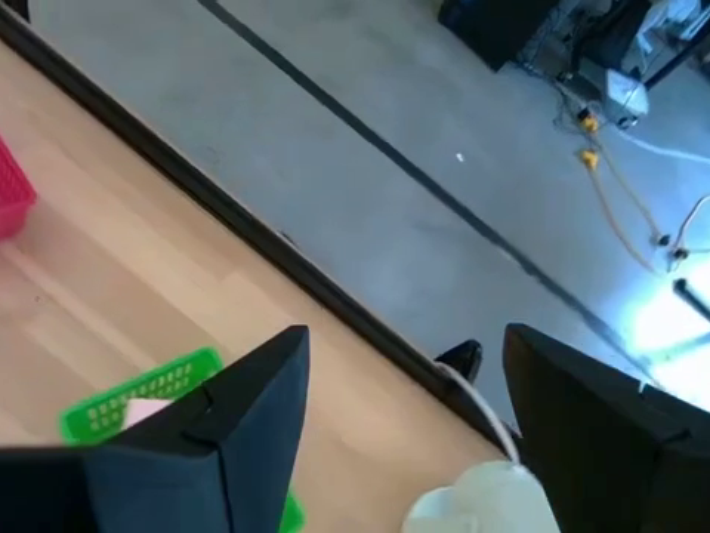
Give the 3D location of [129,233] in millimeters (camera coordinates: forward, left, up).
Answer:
(457, 212, 32)

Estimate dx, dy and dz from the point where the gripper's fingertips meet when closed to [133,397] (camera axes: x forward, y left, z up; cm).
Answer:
(24.3, 17.3, -7.7)

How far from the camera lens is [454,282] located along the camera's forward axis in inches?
70.91

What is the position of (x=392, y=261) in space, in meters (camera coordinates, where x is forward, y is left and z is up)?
(1.723, -0.136, 0.020)

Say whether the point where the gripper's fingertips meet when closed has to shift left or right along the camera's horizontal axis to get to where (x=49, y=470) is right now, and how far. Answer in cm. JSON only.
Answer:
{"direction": "left", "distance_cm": 3.6}

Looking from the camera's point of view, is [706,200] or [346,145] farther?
[706,200]

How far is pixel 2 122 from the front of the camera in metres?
0.455

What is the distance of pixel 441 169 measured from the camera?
206.1 centimetres

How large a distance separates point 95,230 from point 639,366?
2.208m

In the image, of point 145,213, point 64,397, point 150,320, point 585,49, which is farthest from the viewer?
point 585,49

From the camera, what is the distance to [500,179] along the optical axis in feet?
7.221

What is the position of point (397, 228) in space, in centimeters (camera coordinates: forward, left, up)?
(180.3, -15.9, 14.2)

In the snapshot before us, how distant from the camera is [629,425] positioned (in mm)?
63

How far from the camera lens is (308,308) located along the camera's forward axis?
499mm

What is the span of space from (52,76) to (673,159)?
141.60 inches

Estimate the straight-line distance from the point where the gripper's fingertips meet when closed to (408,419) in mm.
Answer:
406

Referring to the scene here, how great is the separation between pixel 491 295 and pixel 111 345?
1.620 m

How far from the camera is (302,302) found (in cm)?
49.9

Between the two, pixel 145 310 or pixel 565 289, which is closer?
pixel 145 310

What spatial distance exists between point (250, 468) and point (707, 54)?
532.4 cm

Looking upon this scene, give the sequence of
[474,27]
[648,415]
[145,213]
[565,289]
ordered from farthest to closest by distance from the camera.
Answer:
[474,27], [565,289], [145,213], [648,415]

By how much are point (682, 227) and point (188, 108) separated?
272.8 cm

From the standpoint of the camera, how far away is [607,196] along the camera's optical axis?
8.318 feet

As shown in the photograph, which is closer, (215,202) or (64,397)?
(64,397)

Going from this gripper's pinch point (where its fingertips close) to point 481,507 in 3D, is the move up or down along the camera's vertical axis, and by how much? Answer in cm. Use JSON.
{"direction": "down", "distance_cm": 15.7}

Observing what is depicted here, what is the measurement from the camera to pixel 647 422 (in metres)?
0.062

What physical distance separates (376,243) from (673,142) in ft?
8.821
